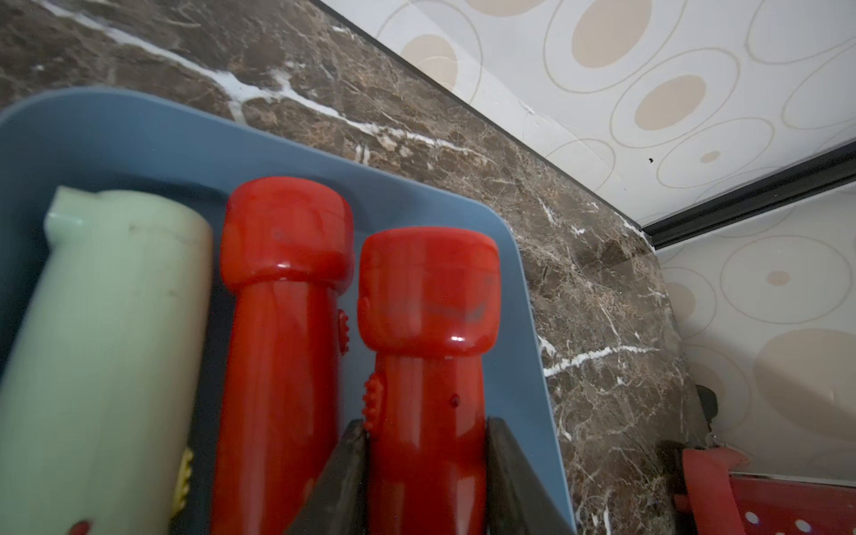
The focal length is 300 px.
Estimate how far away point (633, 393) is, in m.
0.270
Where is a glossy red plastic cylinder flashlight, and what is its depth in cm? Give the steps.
Pixel: (429, 270)
Edge pixels: (368, 380), (482, 380)
Span in pixels = 482 − 368 = 114 px
Actual span ≈ 3.1 cm
Depth = focal length × actual span / span in pixels = 300 × 3.1 / 114 = 8.2 cm
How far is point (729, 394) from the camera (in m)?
0.378
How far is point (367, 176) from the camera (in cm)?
12.9
